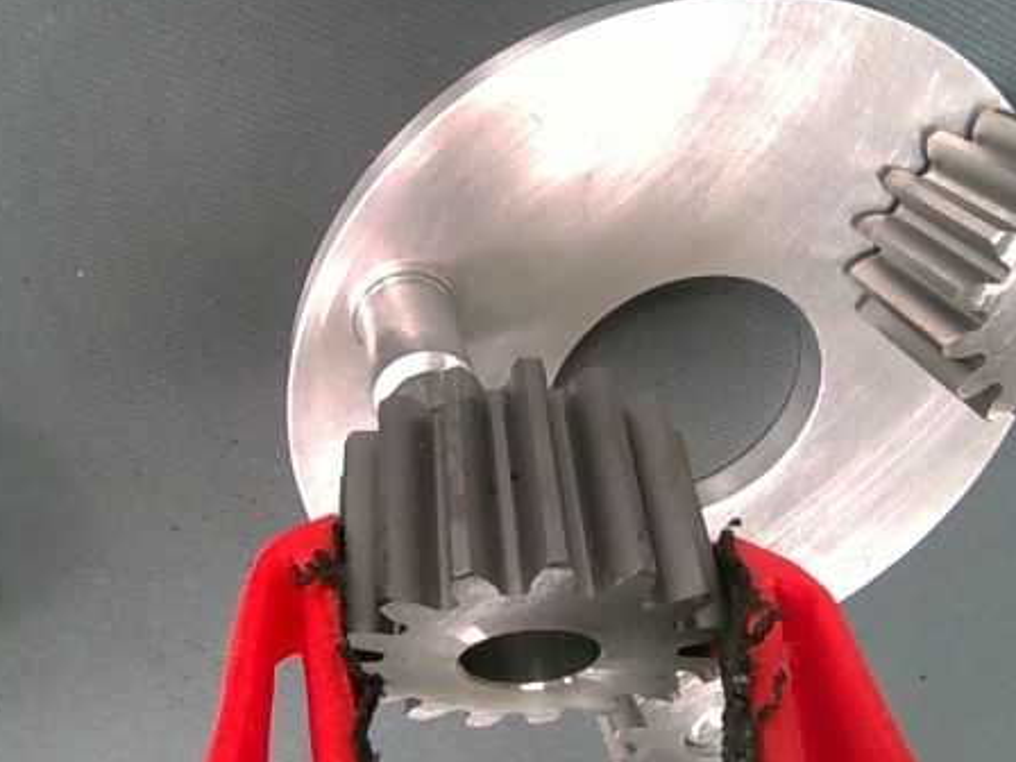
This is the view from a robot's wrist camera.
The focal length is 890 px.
Input: If the lens is focused on the small gear at (1001,275), should I tell the photographer to turn the focus nearer or farther to sharpen the larger gear at (534,574)?
A: nearer B: farther
Output: A
Input: As the camera sees it, on which side, left or right, is the larger gear at (534,574) free to be touched without a sideways swipe also catching the small gear at (1001,275)?
A: right B: left
Output: B
Input: After turning the image a quarter turn counterclockwise, would the larger gear at (534,574) sit below or above the small gear at (1001,275)?
A: above B: below
Output: B
Input: If y increases upward from the bottom of the image, is the y of the small gear at (1001,275) minus the y of the larger gear at (534,574) positive or negative?
A: negative B: positive
Output: B
Input: If the picture were mirrored top-to-bottom, would the larger gear at (534,574) then sit nearer the top edge than the small gear at (1001,275)?
A: yes B: no
Output: A
